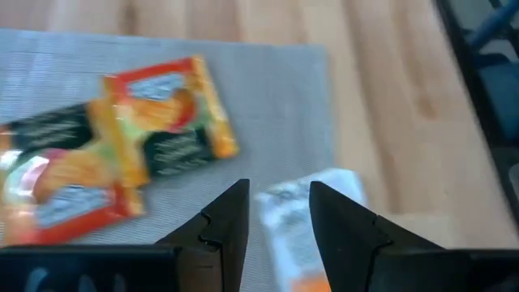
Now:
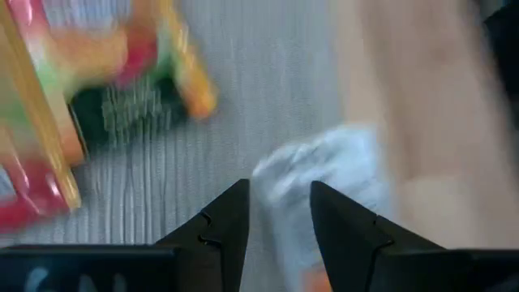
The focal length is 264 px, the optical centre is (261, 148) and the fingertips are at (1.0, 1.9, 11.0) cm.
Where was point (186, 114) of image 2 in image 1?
[217, 155]
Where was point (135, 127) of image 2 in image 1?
[181, 163]
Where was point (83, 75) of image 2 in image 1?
[150, 128]
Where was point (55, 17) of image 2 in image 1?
[135, 91]
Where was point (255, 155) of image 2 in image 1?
[262, 186]
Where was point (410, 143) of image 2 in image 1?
[399, 183]
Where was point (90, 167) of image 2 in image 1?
[151, 188]
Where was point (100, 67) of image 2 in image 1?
[160, 123]
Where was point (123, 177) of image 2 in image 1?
[173, 196]
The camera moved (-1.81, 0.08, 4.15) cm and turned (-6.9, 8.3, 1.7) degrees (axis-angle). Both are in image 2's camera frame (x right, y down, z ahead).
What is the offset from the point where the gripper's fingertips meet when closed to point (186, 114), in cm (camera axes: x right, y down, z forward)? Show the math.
Match in image 1: (217, 155)
Lens distortion: small
With the camera's turn undone = (217, 155) rotated by (6.9, -8.3, -1.7) degrees = (176, 125)
Shift in y = 125 − 114 = 11 px
Pixels from centre = 125 − 148 = -23 px
Depth = (focal length × move down − pixels from centre × move ahead) ÷ shift = (264 × 0.08 − (-23) × 4.15) ÷ 11 = (21.12 − (-95.45)) ÷ 11 = 116.57 ÷ 11 = 10.6 cm
Right of the camera = (x − centre x) × depth ÷ focal length = (186 − 261) × 10.6 ÷ 264 = -3.0 cm
Down from the camera = (y − centre y) × depth ÷ focal length = (114 − 148) × 10.6 ÷ 264 = -1.4 cm
Offset = (right, down, depth) − fingertips = (-3.0, -1.4, 10.6) − (1.0, 1.9, 11.0) = (-4.0, -3.3, -0.4) cm
Would the fingertips close on that exact spot? no
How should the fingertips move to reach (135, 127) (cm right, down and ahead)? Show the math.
Match in image 1: (181, 163)
Lens distortion: small
With the camera's turn undone = (181, 163) rotated by (6.9, -8.3, -1.7) degrees = (137, 134)
Shift in y = 134 − 127 = 7 px, too small to triangulate
Depth ≈ 10.7 cm
Right of the camera = (x − centre x) × depth ÷ focal length = (135 − 261) × 10.7 ÷ 264 = -5.1 cm
Down from the camera = (y − centre y) × depth ÷ focal length = (127 − 148) × 10.7 ÷ 264 = -0.9 cm
Offset = (right, down, depth) − fingertips = (-5.1, -0.9, 10.7) − (1.0, 1.9, 11.0) = (-6.1, -2.8, -0.3) cm
Would the fingertips close on that exact spot? no
